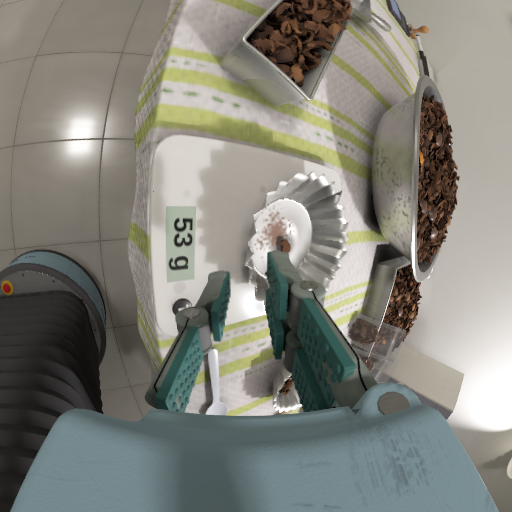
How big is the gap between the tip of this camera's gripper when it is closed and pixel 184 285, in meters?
0.074

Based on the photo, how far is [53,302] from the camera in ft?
1.432

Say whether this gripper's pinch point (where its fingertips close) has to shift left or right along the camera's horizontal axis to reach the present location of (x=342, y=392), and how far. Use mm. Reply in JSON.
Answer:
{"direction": "right", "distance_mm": 26}

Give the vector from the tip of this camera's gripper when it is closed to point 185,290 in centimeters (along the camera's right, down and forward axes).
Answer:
(-5.4, 0.5, 5.2)

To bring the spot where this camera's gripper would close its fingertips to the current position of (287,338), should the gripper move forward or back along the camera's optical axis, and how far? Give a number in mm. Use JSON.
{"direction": "back", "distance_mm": 31}

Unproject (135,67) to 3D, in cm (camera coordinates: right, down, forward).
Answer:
(-49.2, -77.0, 59.3)

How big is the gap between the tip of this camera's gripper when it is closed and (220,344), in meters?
0.141

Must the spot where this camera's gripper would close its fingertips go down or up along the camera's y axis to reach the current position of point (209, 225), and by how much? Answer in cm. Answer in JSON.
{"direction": "up", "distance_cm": 4.8}

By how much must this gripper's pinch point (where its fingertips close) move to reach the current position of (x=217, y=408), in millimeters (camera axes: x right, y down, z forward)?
(-51, 194, 139)

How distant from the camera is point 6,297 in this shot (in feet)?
1.214

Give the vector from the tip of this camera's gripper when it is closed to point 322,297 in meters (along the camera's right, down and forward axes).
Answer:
(0.031, -0.007, -0.043)

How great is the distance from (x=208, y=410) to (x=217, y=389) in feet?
0.157

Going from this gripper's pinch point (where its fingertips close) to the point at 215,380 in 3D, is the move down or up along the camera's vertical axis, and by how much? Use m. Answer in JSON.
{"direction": "down", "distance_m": 0.127}

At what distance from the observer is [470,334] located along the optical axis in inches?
18.37

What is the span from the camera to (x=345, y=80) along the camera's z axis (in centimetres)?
24.3

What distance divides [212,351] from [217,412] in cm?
12.7

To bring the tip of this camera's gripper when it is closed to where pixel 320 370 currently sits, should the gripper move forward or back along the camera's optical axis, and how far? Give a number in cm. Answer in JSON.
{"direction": "back", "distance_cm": 6.8}

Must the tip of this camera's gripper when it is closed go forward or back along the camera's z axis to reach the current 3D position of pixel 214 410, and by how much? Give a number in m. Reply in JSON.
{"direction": "forward", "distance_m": 0.137}

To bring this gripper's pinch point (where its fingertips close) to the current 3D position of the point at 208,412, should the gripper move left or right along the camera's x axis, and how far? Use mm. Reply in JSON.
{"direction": "left", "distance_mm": 62}
